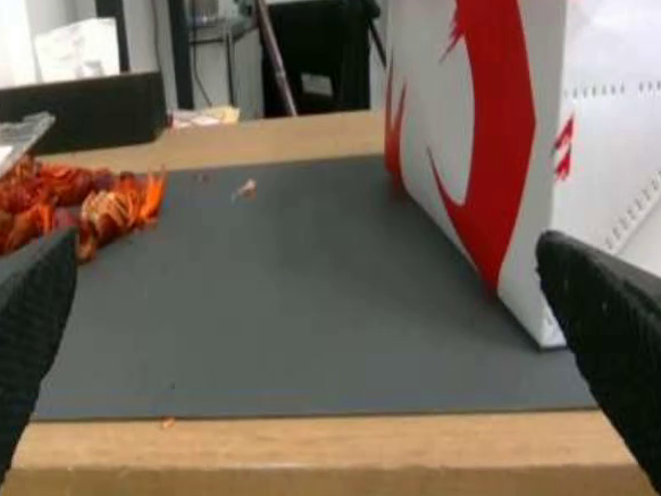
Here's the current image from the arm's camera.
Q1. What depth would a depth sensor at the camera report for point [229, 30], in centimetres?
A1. 189.6 cm

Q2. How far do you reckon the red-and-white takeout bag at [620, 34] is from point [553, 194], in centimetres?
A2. 5.7 cm

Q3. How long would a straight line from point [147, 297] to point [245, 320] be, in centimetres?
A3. 7.9 cm

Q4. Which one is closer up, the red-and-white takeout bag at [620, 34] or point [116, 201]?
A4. the red-and-white takeout bag at [620, 34]

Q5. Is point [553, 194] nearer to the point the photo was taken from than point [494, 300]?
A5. yes

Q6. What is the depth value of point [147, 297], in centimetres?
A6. 35.7 cm

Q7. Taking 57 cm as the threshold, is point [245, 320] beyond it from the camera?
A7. no

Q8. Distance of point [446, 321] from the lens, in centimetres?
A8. 31.2 cm

